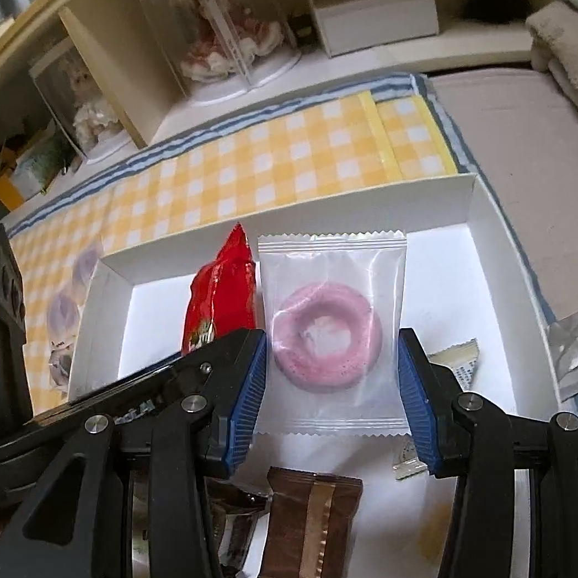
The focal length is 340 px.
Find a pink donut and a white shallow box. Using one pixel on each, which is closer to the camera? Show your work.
Pink donut: at (319, 300), depth: about 12.0 cm
White shallow box: at (469, 287), depth: about 20.2 cm
Depths: 12.0 < 20.2
Closer: pink donut
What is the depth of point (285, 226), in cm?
22.7
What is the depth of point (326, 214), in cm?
22.0
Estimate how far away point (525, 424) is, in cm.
6.8
